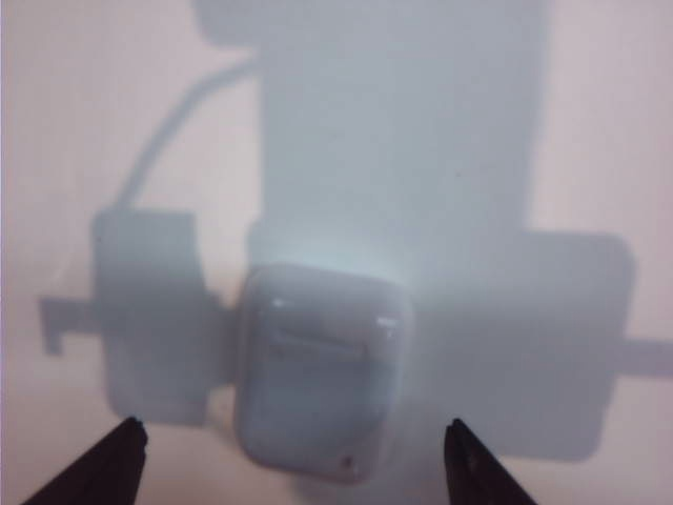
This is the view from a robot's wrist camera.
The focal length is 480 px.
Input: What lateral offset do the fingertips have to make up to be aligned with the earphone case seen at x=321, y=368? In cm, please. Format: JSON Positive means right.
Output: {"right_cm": 0.3}
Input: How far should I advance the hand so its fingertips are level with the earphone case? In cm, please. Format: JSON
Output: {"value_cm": 2.7}
